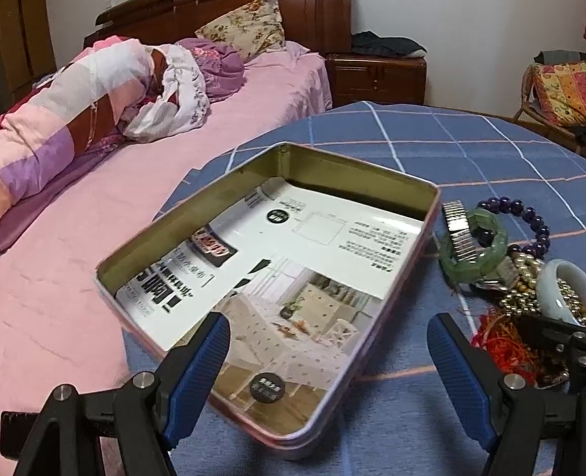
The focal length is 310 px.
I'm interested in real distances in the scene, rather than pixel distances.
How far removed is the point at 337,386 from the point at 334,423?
49 mm

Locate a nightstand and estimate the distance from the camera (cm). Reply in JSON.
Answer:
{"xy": [375, 77], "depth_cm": 144.3}

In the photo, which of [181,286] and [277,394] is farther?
[181,286]

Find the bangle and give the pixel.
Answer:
(551, 284)

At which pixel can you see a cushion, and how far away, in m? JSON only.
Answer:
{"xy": [572, 91], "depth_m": 0.837}

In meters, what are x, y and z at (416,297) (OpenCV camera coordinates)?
(0.082, 0.040, 0.196)

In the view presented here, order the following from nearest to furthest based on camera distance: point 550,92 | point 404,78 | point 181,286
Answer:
point 181,286 → point 550,92 → point 404,78

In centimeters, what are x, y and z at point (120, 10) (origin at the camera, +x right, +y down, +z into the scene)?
(-132.3, -162.6, 155.6)

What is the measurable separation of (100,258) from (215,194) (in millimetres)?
366

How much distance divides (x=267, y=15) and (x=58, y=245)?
59.62 inches

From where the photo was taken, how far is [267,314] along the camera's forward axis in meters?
0.19

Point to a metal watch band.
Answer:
(455, 228)

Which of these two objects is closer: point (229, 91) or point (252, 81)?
point (229, 91)

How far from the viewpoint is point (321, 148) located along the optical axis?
344mm

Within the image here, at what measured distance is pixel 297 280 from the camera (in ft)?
0.69

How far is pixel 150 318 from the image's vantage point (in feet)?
0.60

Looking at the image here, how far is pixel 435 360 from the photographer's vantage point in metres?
0.10

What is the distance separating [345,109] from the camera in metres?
0.42

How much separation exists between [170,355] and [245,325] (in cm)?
9.8

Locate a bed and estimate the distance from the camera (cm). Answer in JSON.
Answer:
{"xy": [70, 239], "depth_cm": 51.1}

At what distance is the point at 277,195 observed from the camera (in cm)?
28.4

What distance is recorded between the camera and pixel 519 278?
0.563ft

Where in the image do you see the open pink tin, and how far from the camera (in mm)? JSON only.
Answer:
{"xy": [203, 233], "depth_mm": 234}
